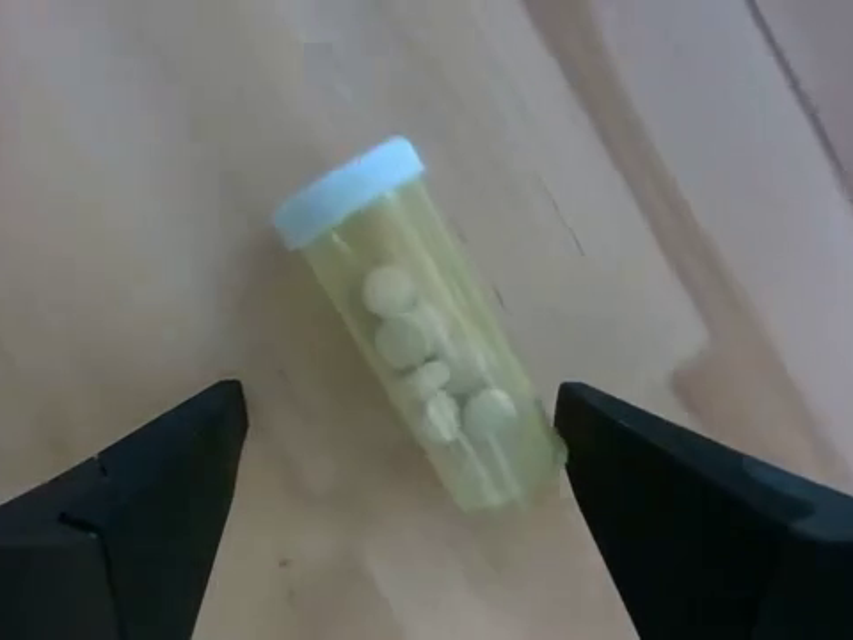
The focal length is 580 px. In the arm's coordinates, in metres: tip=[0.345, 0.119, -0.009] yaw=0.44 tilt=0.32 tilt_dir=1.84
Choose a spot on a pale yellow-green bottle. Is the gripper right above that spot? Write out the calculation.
Pale yellow-green bottle: at (358, 221)
Going straight down, the gripper lands at: (412, 411)
Error right in the picture ≈ -0.012 m
Error up in the picture ≈ 0.034 m
Picture right, in the arm's axes = (cos(yaw), sin(yaw)) = (cos(0.44), sin(0.44)) = (0.905, 0.426)
Picture up, in the arm's axes = (-sin(yaw), cos(yaw)) = (-0.426, 0.905)
Move = error right · picture right + error up · picture up = -0.012 · (0.905, 0.426) + 0.034 · (-0.426, 0.905) = (-0.025, 0.026) m
Target = tip + move = (0.345, 0.119) + (-0.025, 0.026) = (0.320, 0.145) m
Length of the move = √((-0.025)² + 0.026²) = 0.036 m
Lined up (within 0.02 m)? 0.036 ≥ 0.02, so no
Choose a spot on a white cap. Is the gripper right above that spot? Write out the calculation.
White cap: at (386, 168)
Going straight down, the gripper lands at: (412, 411)
Error right in the picture ≈ -0.007 m
Error up in the picture ≈ 0.042 m
Picture right, in the arm's axes = (cos(yaw), sin(yaw)) = (cos(0.44), sin(0.44)) = (0.905, 0.426)
Picture up, in the arm's axes = (-sin(yaw), cos(yaw)) = (-0.426, 0.905)
Move = error right · picture right + error up · picture up = -0.007 · (0.905, 0.426) + 0.042 · (-0.426, 0.905) = (-0.024, 0.035) m
Target = tip + move = (0.345, 0.119) + (-0.024, 0.035) = (0.321, 0.154) m
Length of the move = √((-0.024)² + 0.035²) = 0.042 m
Lined up (within 0.02 m)? 0.042 ≥ 0.02, so no
